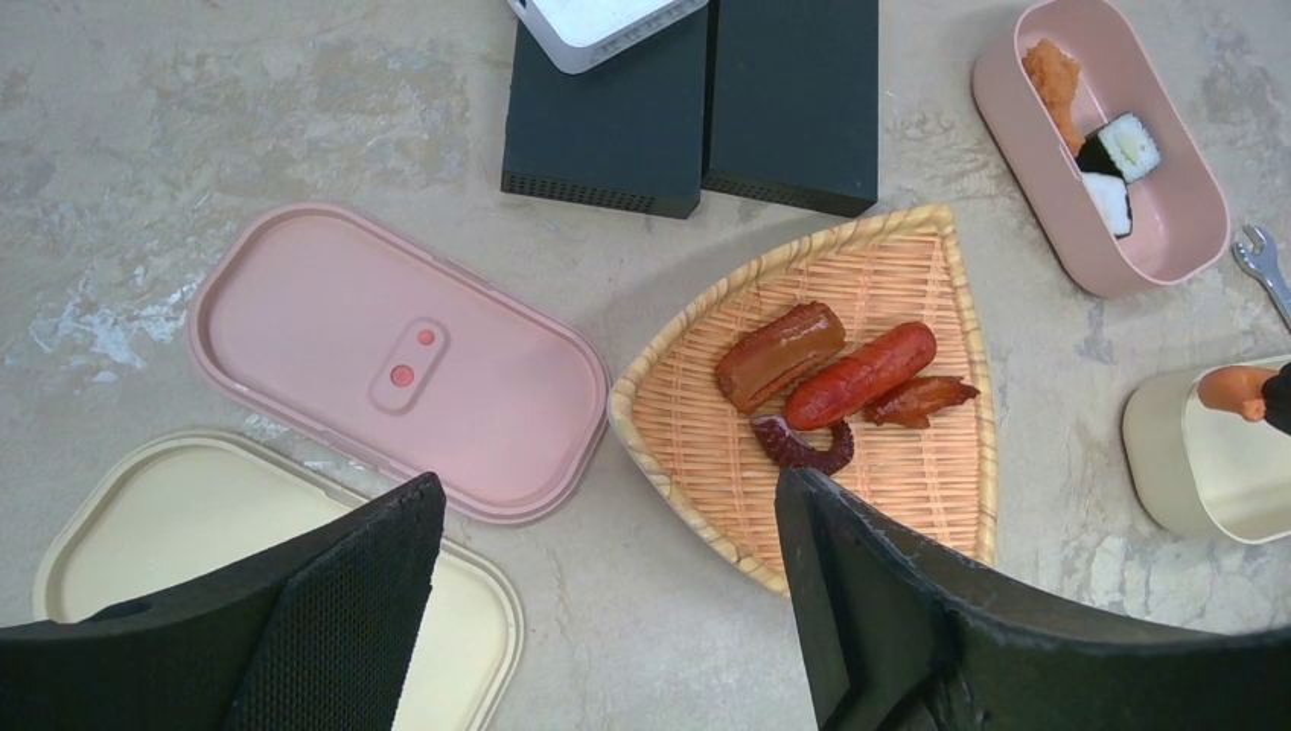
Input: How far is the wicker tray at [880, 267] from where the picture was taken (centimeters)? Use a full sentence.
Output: In camera coordinates, the wicker tray at [880, 267] has a depth of 35.6 cm.
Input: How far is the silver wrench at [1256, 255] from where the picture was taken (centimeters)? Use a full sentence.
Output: In camera coordinates, the silver wrench at [1256, 255] has a depth of 46.3 cm.
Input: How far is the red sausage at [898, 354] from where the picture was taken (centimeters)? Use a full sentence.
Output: In camera coordinates, the red sausage at [898, 354] has a depth of 33.8 cm.
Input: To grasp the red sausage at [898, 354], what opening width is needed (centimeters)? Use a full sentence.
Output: The width of the red sausage at [898, 354] is 2.5 cm.
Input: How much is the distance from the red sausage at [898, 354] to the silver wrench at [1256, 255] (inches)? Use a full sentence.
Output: The distance separating the red sausage at [898, 354] and the silver wrench at [1256, 255] is roughly 13.3 in.
